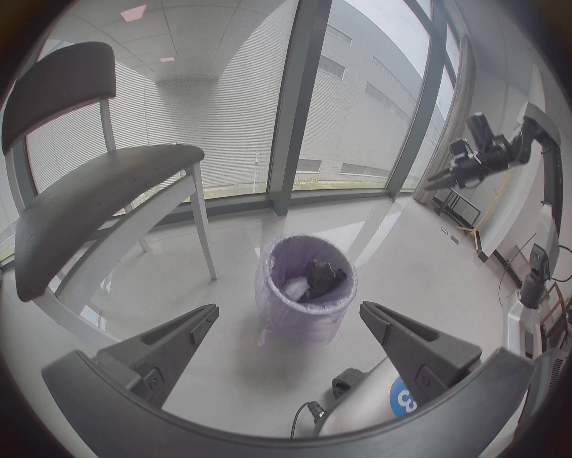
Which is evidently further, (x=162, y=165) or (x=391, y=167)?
(x=391, y=167)

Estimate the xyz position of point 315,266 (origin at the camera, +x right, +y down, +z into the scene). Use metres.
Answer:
(0.073, 0.089, 0.373)

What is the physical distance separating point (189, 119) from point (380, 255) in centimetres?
114.6

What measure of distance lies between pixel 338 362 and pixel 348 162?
1195 millimetres

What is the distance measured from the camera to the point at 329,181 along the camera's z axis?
1113 millimetres

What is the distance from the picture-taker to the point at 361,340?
0.420 meters

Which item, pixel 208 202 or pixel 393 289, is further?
pixel 208 202

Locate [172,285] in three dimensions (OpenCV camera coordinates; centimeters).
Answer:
(-40.3, 19.5, 45.3)

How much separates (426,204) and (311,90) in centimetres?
238.3

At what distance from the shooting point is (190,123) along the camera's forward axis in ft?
1.677

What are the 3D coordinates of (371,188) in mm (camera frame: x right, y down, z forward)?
(868, -425, 1425)

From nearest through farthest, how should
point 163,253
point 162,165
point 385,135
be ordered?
point 162,165
point 163,253
point 385,135

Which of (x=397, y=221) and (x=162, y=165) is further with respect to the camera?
(x=397, y=221)

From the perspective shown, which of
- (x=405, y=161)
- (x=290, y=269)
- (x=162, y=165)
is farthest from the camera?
(x=405, y=161)

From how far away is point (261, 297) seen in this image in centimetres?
32.1

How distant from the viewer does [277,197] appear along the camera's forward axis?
828 mm

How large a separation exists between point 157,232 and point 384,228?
1376 mm

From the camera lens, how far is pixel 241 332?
15.70 inches

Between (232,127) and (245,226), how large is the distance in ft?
1.582

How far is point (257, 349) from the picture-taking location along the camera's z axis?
369 millimetres

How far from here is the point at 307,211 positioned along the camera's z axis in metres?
0.968

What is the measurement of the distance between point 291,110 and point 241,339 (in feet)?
2.826

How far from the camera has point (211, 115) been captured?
53.3 centimetres
